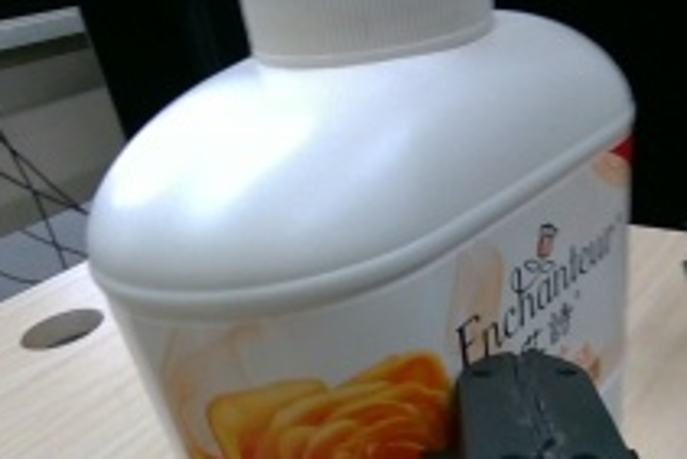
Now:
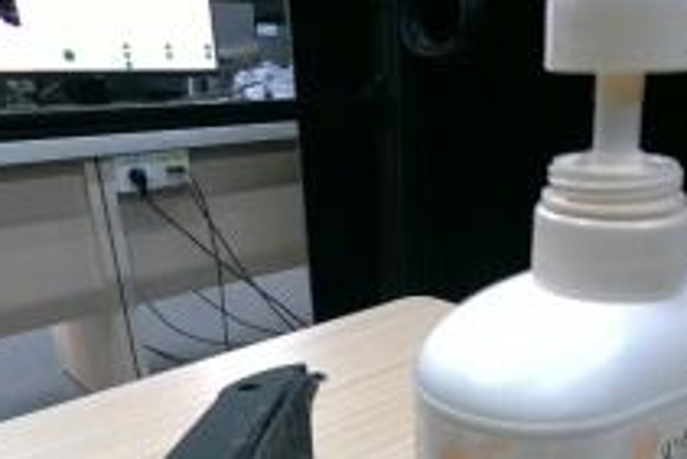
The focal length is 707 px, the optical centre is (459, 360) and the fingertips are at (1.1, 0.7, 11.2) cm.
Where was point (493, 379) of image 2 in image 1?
[205, 224]
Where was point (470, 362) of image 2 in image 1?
[165, 208]
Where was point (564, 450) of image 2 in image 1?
[353, 314]
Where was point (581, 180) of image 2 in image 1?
out of view
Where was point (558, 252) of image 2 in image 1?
out of view
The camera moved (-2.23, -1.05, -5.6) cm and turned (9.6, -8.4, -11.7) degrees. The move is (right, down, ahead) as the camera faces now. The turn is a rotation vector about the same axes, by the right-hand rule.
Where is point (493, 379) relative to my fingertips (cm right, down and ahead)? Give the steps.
Match in image 1: (205, 224)
Lens distortion: small
Corrected for the turn = (205, 224) rotated by (-9.6, 8.4, 11.7) degrees = (339, 311)
Disparity in x = 339 − 493 = -154 px
Pixels from centre = 339 − 459 = -120 px
Depth = (focal length × move right − pixels from centre × move ahead) / disparity = (707 × (-2.23) − (-120) × (-5.6)) / (-154) = (-1576.61 − 672) / (-154) = -2248.61 / (-154) = 14.6 cm
Right of the camera = (x − centre x) × depth / focal length = (493 − 459) × 14.6 / 707 = 0.7 cm
Down from the camera = (y − centre y) × depth / focal length = (379 − 360) × 14.6 / 707 = 0.4 cm
From the fingertips = (right, down, depth) − fingertips = (0.7, 0.4, 14.6) − (1.1, 0.7, 11.2) = (-0.4, -0.3, 3.4) cm
If I closed now, would that point be between the fingertips? no
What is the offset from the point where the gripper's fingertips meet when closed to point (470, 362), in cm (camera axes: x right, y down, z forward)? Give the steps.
Match in image 1: (165, 208)
Lens distortion: small
Corrected for the turn = (165, 208) rotated by (-9.6, 8.4, 11.7) degrees = (308, 290)
Disparity in x = 308 − 470 = -162 px
Pixels from centre = 308 − 459 = -151 px
Depth = (focal length × move right − pixels from centre × move ahead) / disparity = (707 × (-2.23) − (-151) × (-5.6)) / (-162) = (-1576.61 − 845.6) / (-162) = -2422.21 / (-162) = 15.0 cm
Right of the camera = (x − centre x) × depth / focal length = (470 − 459) × 15.0 / 707 = 0.2 cm
Down from the camera = (y − centre y) × depth / focal length = (362 − 360) × 15.0 / 707 = 0.0 cm
From the fingertips = (right, down, depth) − fingertips = (0.2, 0.0, 15.0) − (1.1, 0.7, 11.2) = (-0.9, -0.7, 3.8) cm
If I closed now, would that point be between the fingertips? no
